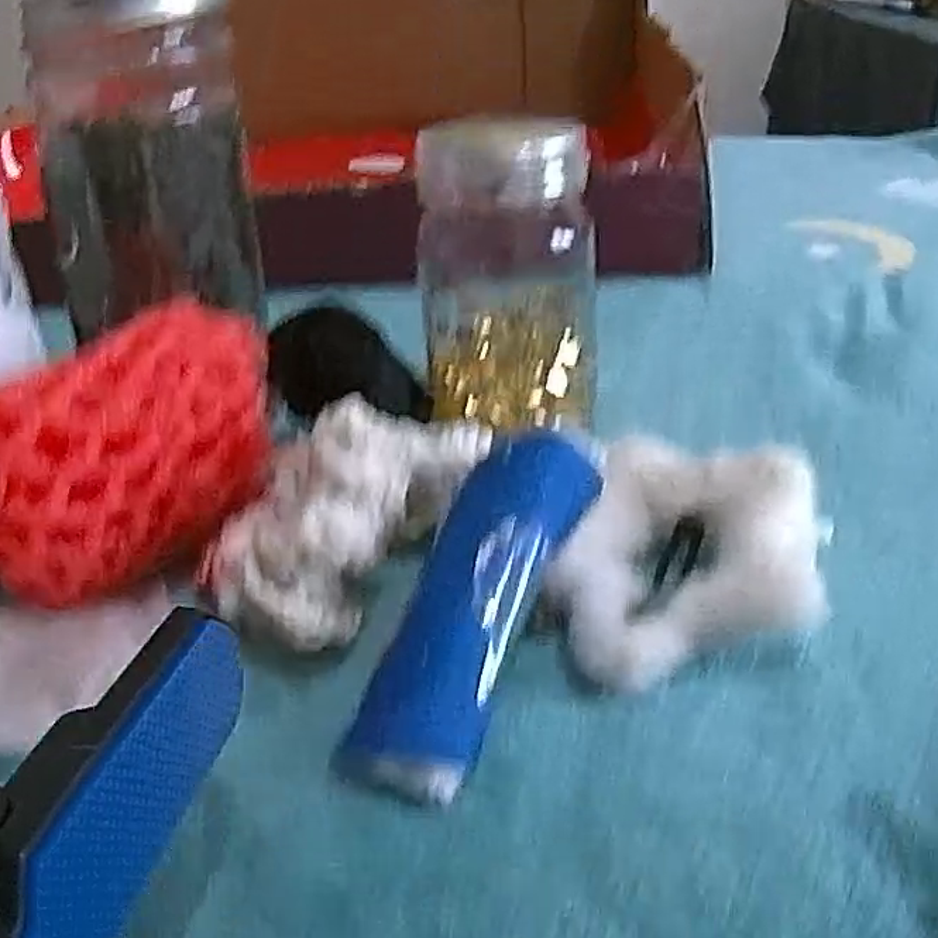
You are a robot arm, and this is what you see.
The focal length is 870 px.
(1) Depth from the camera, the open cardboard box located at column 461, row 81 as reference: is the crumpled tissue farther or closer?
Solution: Closer
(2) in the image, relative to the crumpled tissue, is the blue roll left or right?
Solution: Right
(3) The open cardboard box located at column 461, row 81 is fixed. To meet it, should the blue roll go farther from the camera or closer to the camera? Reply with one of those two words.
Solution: Farther
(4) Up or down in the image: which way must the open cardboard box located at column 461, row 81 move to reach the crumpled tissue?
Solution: Down
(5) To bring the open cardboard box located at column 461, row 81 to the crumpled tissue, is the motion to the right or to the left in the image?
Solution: Left
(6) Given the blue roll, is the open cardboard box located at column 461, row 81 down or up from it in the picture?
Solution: Up
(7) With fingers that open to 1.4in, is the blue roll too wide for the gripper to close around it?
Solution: No
